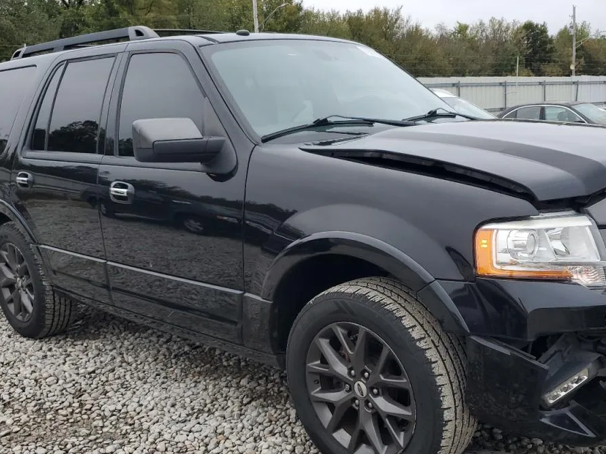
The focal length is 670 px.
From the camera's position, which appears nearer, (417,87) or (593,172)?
(593,172)

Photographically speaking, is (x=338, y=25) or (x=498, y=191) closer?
(x=498, y=191)

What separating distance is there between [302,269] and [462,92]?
80.5 feet

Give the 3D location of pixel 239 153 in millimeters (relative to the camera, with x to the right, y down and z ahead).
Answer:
(-288, -336, 3128)

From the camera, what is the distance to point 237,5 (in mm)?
56509

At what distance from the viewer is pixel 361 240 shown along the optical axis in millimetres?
2564

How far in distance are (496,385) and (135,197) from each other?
2155mm

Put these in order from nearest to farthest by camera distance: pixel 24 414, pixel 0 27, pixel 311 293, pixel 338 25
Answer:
pixel 311 293, pixel 24 414, pixel 0 27, pixel 338 25

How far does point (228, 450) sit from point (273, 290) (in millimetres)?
841

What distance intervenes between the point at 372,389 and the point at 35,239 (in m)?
2.89

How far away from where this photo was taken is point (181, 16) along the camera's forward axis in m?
53.6

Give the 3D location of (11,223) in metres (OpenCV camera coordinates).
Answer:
(-2.03, -0.02, 4.85)

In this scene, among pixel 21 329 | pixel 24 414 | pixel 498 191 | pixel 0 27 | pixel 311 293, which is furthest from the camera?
pixel 0 27

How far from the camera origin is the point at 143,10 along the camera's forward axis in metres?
51.4

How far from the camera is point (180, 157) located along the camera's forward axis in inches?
119

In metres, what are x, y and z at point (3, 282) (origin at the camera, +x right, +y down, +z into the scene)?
(-2.21, 0.41, 5.11)

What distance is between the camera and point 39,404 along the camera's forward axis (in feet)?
12.8

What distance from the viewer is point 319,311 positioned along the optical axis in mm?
2731

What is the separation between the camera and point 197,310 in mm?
3417

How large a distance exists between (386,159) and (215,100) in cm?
103

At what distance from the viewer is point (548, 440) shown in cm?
231

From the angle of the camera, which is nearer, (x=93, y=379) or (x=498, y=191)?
(x=498, y=191)

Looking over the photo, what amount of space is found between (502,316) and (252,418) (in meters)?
1.69
